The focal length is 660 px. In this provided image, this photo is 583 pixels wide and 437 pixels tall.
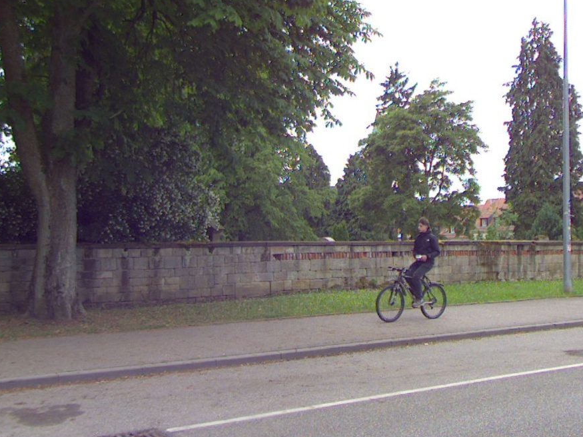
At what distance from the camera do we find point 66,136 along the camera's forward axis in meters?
11.4

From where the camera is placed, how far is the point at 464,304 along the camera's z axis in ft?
46.0

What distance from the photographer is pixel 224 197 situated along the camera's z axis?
35768 mm

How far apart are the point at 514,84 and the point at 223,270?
4731 cm

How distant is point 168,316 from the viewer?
1188 cm

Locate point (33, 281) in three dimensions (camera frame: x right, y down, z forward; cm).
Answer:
(-461, 108, 1174)

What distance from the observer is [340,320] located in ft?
38.8

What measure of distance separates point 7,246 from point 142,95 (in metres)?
7.88

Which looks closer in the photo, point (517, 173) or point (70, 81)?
point (70, 81)

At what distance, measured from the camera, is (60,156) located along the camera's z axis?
1193 centimetres

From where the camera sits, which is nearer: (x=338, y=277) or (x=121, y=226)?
(x=121, y=226)

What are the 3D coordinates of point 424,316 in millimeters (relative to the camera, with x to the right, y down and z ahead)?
(2483, 1758, 12190)

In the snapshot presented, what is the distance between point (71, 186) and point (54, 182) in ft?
1.30

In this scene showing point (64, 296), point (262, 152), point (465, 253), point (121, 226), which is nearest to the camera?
point (64, 296)

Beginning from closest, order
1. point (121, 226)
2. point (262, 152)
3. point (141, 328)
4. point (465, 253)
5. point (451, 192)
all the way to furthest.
point (141, 328), point (121, 226), point (465, 253), point (262, 152), point (451, 192)

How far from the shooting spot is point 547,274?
2242 cm

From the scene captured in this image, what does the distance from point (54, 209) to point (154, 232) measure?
367 centimetres

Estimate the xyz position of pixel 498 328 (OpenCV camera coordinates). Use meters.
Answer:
(3.65, 1.85, 11.54)

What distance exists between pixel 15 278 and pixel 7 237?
2.97 feet

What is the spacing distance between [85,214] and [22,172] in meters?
3.67

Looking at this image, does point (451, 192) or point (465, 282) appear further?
point (451, 192)

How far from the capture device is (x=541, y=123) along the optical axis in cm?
5367

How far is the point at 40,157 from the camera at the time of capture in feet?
38.7
